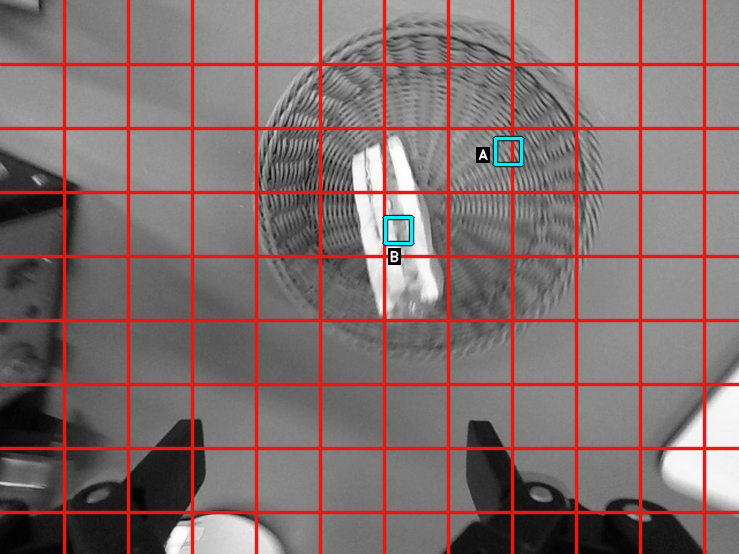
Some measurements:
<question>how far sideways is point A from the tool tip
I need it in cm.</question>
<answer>13.2 centimeters right.</answer>
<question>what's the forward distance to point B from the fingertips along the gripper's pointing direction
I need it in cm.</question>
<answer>Around 19.9 centimeters.</answer>
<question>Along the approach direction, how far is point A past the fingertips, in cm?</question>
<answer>Around 24.9 centimeters.</answer>
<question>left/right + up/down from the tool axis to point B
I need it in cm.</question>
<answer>3.3 centimeters right and 6.1 centimeters up.</answer>
